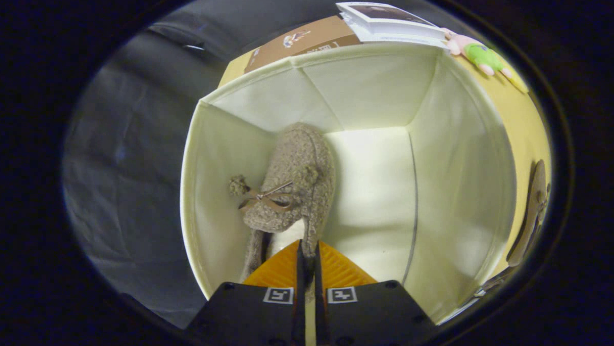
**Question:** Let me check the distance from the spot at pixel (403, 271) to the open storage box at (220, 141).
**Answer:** 290 mm

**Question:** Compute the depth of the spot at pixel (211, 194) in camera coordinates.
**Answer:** 139 mm

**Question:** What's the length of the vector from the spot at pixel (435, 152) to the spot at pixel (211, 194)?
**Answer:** 219 mm

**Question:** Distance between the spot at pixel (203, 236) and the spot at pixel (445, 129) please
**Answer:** 235 mm

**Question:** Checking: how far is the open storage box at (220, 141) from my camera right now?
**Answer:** 156 mm

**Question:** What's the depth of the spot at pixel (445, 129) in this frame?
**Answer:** 96 mm

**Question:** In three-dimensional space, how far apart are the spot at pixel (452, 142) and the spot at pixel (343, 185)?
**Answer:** 156 mm

